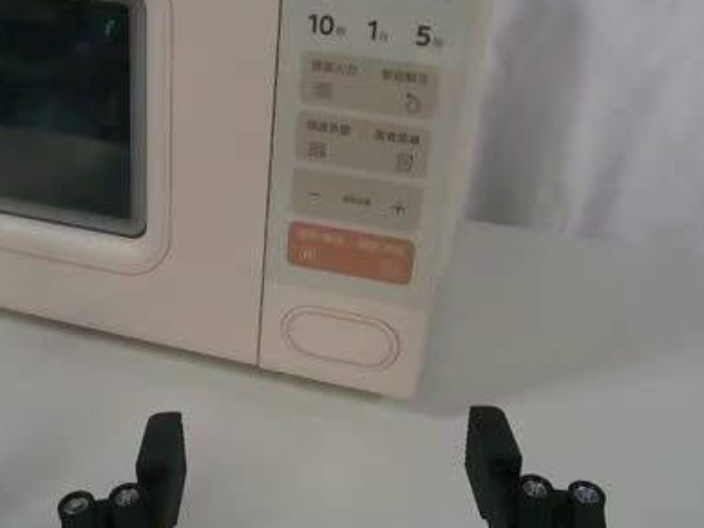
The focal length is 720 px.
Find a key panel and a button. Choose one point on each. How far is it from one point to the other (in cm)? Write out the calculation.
Key panel: pixel (361, 192), depth ≈ 31.4 cm
Button: pixel (342, 335), depth ≈ 34.7 cm
Gap across the image ≈ 7.0 cm
Depth gap = 34.7 − 31.4 = 3.3 cm
Total distance = √(gap across the image² + depth gap²) = √(7.0² + 3.3²) = 7.7 cm
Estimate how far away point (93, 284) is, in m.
0.377
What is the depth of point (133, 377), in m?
0.377
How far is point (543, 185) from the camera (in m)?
0.669
